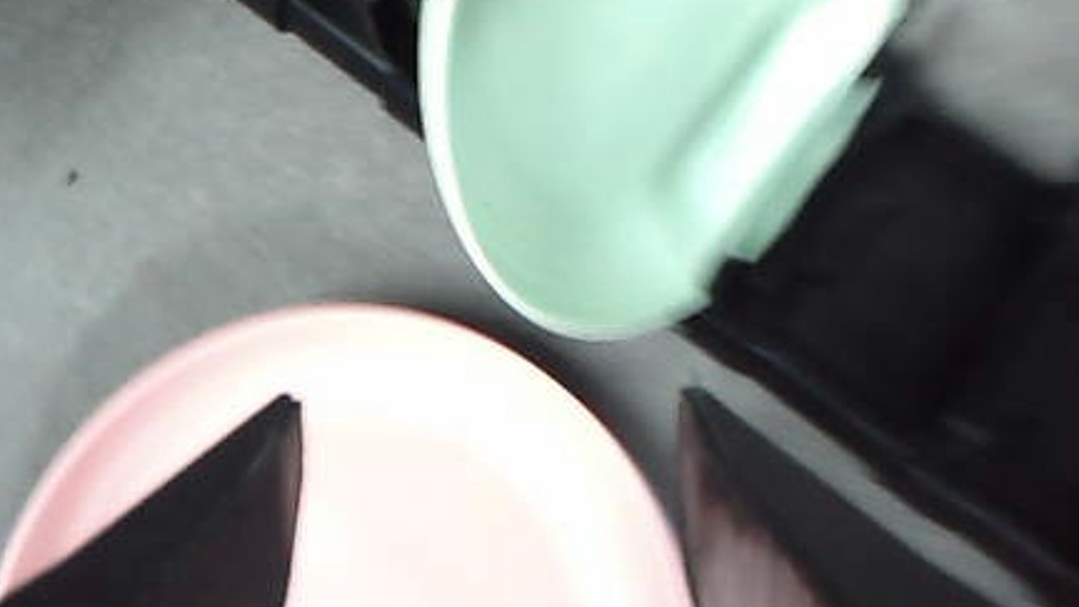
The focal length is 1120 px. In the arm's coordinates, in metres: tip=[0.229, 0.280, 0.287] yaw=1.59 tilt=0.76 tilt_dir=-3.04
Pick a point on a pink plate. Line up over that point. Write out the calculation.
Pink plate: at (485, 605)
Going straight down, the gripper lands at: (541, 553)
Offset right in the image ≈ -0.017 m
Offset up in the image ≈ -0.016 m
Image right, in the arm's axes = (cos(yaw), sin(yaw)) = (cos(1.59), sin(1.59)) = (-0.019, 1.000)
Image up, in the arm's axes = (-sin(yaw), cos(yaw)) = (-1.000, -0.019)
Move = offset right * image right + offset up * image up = -0.017 * (-0.019, 1.000) + (-0.016) * (-1.000, -0.019) = (0.016, -0.017) m
Target = tip + move = (0.229, 0.280) + (0.016, -0.017) = (0.245, 0.263) m
Length of the move = sqrt(0.016^2 + (-0.017)^2) = 0.023 m
Already lined up (within 0.02 m)? 0.023 >= 0.02, so no
